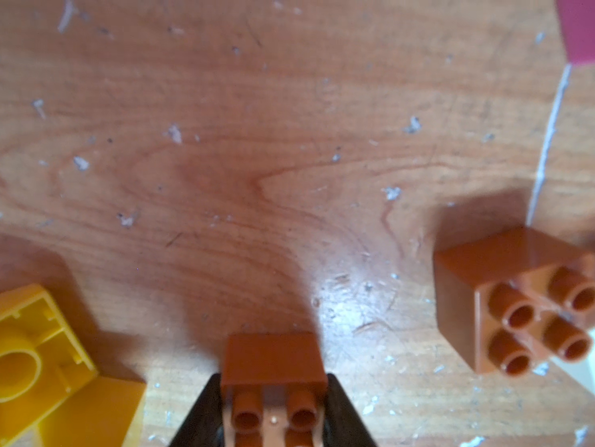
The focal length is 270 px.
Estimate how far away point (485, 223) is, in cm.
8.7
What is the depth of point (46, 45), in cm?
6.5
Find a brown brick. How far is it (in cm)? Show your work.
Position in the image: (271, 358)
Edge pixels: (225, 401), (323, 399)
Span in pixels = sqrt((323 - 225)^2 + (401 - 399)^2) = 98 px
Real span ≈ 2.9 cm
Depth = focal length * real span / span in pixels = 270 * 2.9 / 98 = 8.0 cm
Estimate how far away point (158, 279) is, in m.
0.087
